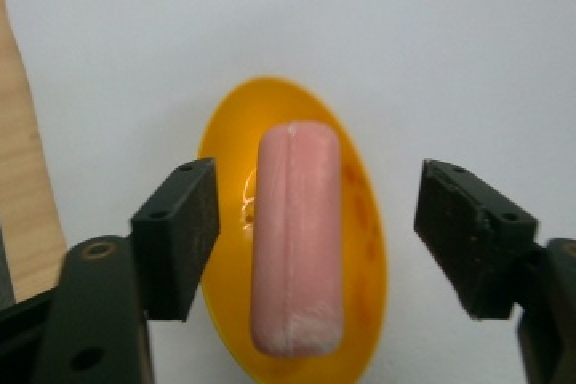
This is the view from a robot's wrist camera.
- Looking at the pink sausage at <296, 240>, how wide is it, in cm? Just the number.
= 2.8
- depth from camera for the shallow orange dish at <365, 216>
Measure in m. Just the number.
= 0.142
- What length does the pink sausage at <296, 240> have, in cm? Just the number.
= 7.4
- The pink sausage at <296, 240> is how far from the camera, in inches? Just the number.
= 4.2
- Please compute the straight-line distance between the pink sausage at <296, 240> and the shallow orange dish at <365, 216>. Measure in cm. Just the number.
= 4.6
